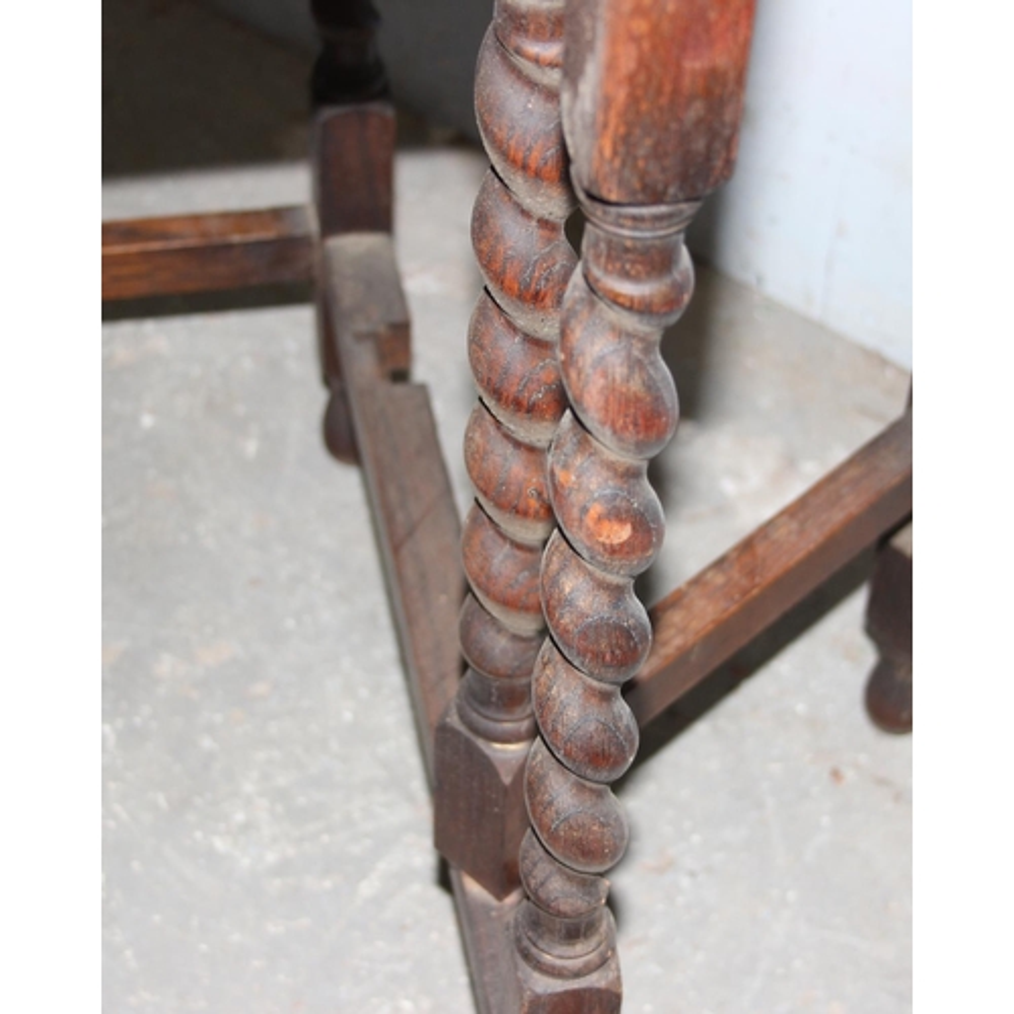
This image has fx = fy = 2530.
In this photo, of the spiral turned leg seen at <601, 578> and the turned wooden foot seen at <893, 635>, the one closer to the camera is the spiral turned leg.
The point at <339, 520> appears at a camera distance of 5.6 feet.
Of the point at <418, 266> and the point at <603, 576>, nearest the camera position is the point at <603, 576>.
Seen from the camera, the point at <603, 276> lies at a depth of 3.3 feet.
